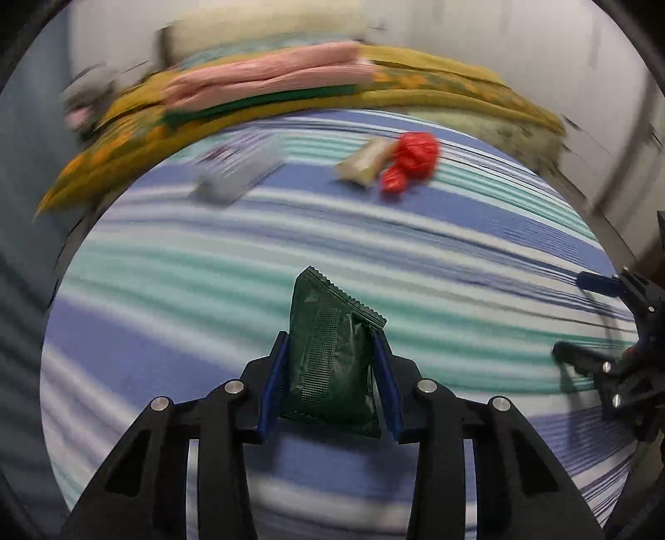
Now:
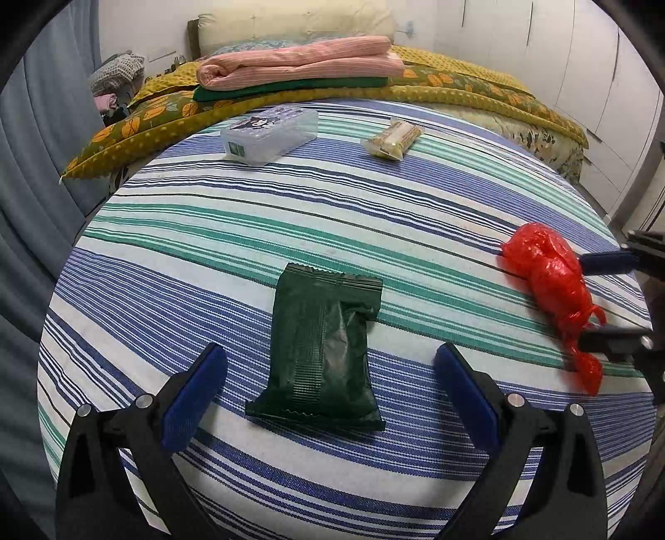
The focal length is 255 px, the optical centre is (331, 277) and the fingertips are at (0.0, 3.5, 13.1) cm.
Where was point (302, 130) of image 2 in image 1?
[271, 157]
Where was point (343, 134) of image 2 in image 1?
[314, 155]
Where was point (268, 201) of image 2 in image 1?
[242, 241]
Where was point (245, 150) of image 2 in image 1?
[214, 184]
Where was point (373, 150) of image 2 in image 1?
[344, 175]
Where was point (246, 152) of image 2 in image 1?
[215, 186]
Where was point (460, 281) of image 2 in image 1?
[437, 320]
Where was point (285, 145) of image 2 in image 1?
[255, 175]
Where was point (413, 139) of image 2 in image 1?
[385, 158]
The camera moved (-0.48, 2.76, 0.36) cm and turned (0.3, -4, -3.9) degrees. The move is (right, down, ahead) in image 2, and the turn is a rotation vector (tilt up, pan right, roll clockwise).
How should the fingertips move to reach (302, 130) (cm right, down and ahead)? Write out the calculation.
Same point in image 1: (271, 157)
Lens distortion: too large to triangulate
Estimated depth: about 22.5 cm
Right of the camera: about -2.9 cm
Down from the camera: about -14.8 cm
From the fingertips = (right, down, depth) - fingertips = (-2.9, -14.8, 22.5) - (0.0, 3.5, 13.1) = (-2.9, -18.3, 9.4) cm
Between the fingers? no
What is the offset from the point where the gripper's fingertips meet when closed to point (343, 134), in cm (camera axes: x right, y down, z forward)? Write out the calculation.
Same point in image 1: (314, 155)
Lens distortion: too large to triangulate
Estimated depth: about 25.4 cm
Right of the camera: about 1.4 cm
Down from the camera: about -16.1 cm
From the fingertips = (right, down, depth) - fingertips = (1.4, -16.1, 25.4) - (0.0, 3.5, 13.1) = (1.4, -19.6, 12.3) cm
Between the fingers? no
